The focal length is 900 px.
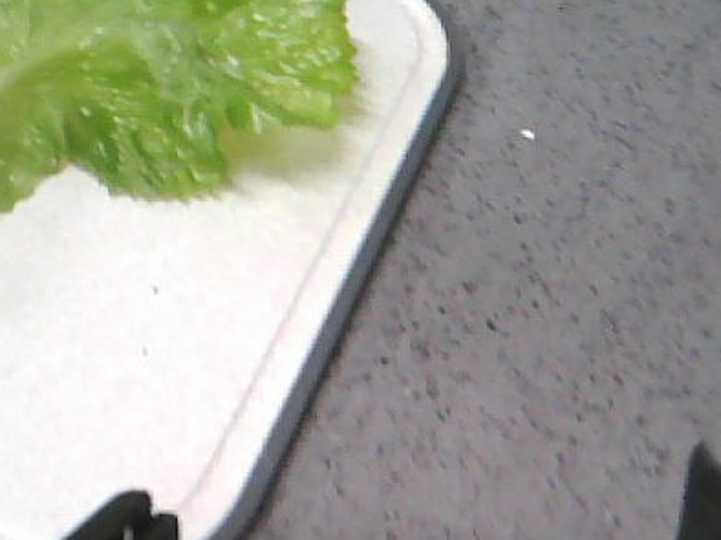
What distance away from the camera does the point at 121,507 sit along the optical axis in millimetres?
106

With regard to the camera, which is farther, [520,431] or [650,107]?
[650,107]

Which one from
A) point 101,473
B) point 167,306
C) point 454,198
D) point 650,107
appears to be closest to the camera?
point 101,473

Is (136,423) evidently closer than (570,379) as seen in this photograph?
Yes

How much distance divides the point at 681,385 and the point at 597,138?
0.332 feet

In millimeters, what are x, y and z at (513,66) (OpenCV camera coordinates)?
(58, -77, 345)

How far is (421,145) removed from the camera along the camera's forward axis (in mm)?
307

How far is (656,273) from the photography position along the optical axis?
0.301m

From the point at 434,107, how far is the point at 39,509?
0.182m

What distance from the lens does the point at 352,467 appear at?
24.6 cm

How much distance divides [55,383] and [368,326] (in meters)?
0.089

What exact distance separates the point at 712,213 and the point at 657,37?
3.51 inches

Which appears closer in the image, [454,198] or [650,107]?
[454,198]

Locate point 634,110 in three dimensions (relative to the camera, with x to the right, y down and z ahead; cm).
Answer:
(10.5, -6.1, 34.3)

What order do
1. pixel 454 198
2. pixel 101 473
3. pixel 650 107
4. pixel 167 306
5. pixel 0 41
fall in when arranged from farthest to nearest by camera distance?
pixel 650 107, pixel 454 198, pixel 0 41, pixel 167 306, pixel 101 473

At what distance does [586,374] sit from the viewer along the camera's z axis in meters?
0.275

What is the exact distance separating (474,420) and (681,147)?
14.7cm

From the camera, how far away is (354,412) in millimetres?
255

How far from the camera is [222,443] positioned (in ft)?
0.776

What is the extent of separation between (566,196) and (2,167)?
0.180 metres

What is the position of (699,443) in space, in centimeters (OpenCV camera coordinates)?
(9.9, 5.1, 25.8)

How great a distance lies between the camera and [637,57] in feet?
1.182

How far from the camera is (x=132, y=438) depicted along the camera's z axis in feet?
0.769
